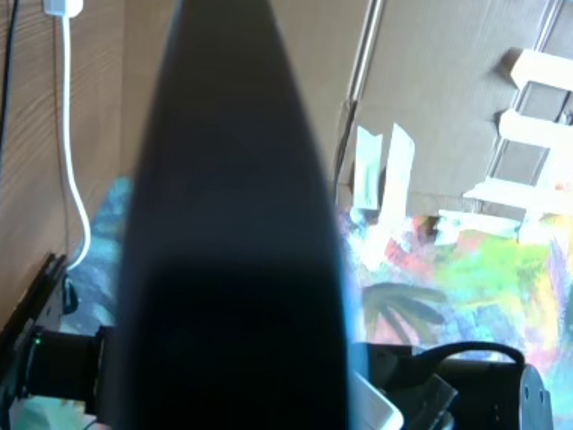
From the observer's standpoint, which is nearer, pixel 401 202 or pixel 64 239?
pixel 64 239

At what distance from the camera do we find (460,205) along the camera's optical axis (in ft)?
3.579

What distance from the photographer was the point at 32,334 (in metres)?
0.456

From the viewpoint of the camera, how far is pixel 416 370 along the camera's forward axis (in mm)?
287

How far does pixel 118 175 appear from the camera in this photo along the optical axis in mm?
940

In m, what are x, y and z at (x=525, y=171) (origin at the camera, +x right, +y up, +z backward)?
(0.482, 0.091, -1.068)

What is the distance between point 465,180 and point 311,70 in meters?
0.403

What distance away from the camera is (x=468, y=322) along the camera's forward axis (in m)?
1.261

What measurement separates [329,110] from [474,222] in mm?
416

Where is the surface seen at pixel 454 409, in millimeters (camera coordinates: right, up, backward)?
(84, -99, -264)

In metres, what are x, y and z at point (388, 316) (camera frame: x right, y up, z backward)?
(0.239, -0.242, -1.228)

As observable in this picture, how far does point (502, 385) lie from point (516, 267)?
1.012 metres

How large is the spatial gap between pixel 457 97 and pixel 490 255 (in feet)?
1.276

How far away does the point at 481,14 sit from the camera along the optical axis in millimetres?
904

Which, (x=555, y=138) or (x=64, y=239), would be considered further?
(x=555, y=138)

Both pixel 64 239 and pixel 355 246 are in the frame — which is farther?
pixel 355 246

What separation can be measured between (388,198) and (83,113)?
2.141 ft

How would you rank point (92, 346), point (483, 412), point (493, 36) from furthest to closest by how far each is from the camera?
point (493, 36)
point (92, 346)
point (483, 412)

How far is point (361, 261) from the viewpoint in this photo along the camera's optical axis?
1.137m

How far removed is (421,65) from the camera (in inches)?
36.75

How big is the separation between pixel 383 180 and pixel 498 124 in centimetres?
24.0

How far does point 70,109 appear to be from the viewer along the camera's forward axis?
0.572 metres

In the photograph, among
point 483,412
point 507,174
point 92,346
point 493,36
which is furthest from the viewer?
point 507,174
